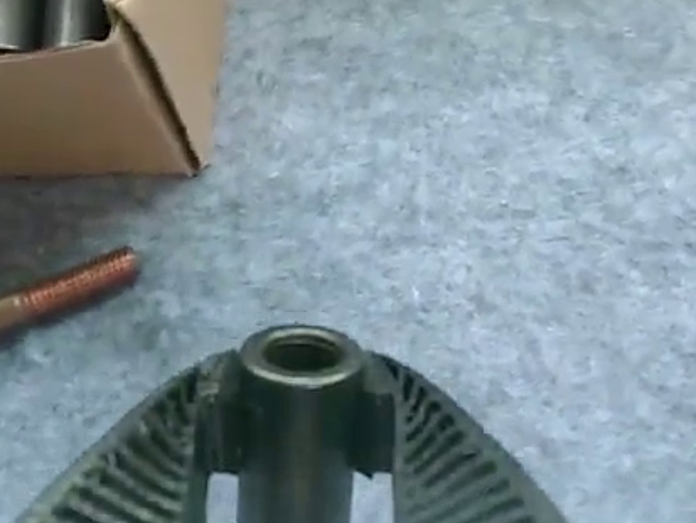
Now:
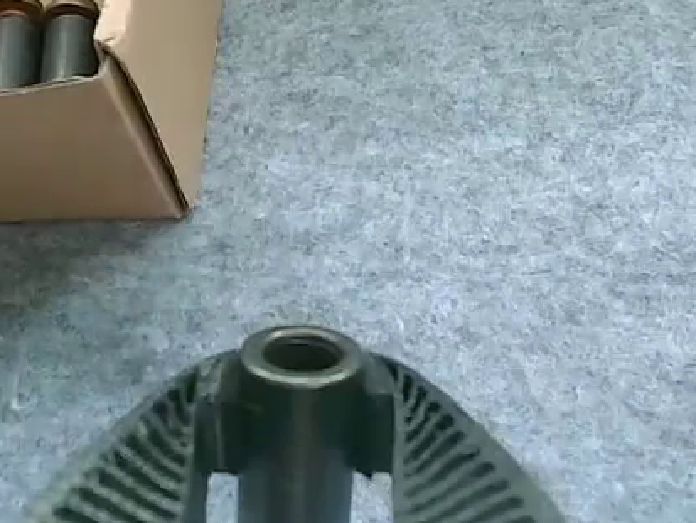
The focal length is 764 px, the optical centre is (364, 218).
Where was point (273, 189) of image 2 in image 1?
[287, 146]
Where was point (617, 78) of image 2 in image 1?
[647, 29]
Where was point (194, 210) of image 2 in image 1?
[206, 168]
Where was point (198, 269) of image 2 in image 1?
[210, 229]
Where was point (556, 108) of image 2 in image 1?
[581, 62]
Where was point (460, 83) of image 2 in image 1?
[482, 32]
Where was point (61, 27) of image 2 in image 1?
out of view
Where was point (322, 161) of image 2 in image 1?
[337, 116]
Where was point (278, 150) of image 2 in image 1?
[293, 104]
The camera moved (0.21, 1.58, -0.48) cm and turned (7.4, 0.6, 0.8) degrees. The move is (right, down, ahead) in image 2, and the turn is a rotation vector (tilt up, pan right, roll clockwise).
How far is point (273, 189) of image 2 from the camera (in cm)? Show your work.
Match in image 1: (287, 146)
Lens distortion: small
With the camera's turn undone = (287, 146) rotated by (-7.4, -0.6, -0.8) degrees = (279, 246)
Disparity in y = 246 − 189 = 57 px
Pixels from centre = 246 − 218 = 28 px
Depth = (focal length × move down − pixels from centre × move ahead) / disparity = (764 × 1.58 − 28 × (-0.48)) / 57 = (1207.12 − (-13.44)) / 57 = 1220.56 / 57 = 21.4 cm
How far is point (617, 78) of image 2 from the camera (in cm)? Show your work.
Match in image 1: (647, 29)
Lens distortion: small
With the camera's turn undone = (647, 29) rotated by (-7.4, -0.6, -0.8) degrees = (630, 128)
Disparity in y = 128 − 78 = 50 px
Pixels from centre = 128 − 218 = -90 px
Depth = (focal length × move down − pixels from centre × move ahead) / disparity = (764 × 1.58 − (-90) × (-0.48)) / 50 = (1207.12 − 43.2) / 50 = 1163.92 / 50 = 23.3 cm
